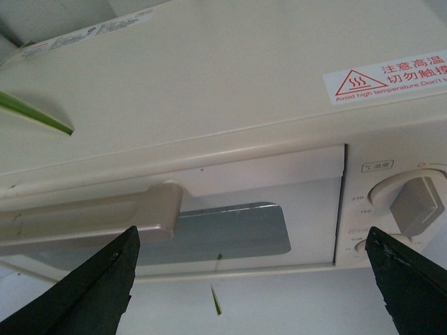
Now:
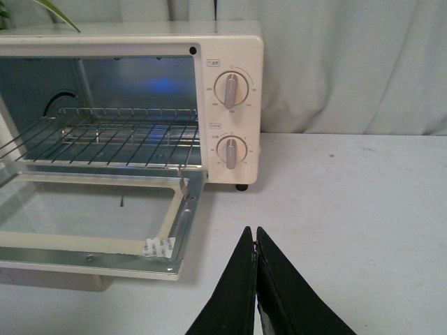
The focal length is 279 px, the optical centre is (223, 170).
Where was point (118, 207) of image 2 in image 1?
[215, 316]
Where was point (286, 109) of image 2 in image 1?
hidden
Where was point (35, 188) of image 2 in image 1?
hidden
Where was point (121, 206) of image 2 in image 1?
[219, 313]
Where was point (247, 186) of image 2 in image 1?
hidden
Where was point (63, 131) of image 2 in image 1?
hidden
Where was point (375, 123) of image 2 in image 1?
out of view
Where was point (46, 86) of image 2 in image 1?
hidden
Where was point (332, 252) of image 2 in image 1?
out of view
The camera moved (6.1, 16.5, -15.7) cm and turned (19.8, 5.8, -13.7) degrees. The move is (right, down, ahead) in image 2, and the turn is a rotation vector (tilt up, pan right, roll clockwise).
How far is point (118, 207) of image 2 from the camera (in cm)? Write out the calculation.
Match in image 1: (215, 316)
Lens distortion: small
Without the rotation = (215, 316) rotated by (-19.8, -5.8, 13.7) degrees = (120, 464)
Parallax in y = 464 - 207 = 257 px
Pixels from centre = 464 - 170 = 294 px
Depth = (focal length * move down - pixels from centre * move ahead) / parallax = (279 * 16.5 - 294 * (-15.7)) / 257 = (4603.5 - (-4615.8)) / 257 = 9219.3 / 257 = 35.9 cm
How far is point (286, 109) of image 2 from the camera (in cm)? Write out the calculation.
Match in image 1: hidden, so can't triangulate
Estimated depth ≈ 51.2 cm
